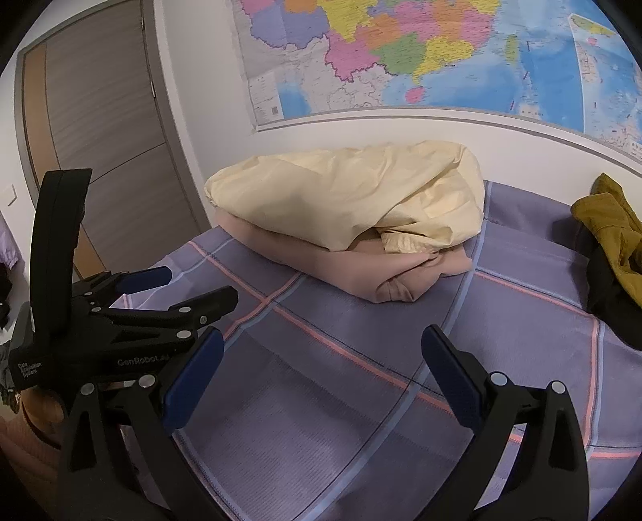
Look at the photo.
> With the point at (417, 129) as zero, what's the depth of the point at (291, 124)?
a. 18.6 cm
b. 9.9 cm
a
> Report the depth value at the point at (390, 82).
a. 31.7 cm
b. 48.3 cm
a
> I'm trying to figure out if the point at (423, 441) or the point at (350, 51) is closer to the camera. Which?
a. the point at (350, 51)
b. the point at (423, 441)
b
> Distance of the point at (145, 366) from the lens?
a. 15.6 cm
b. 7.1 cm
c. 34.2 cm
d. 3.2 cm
b
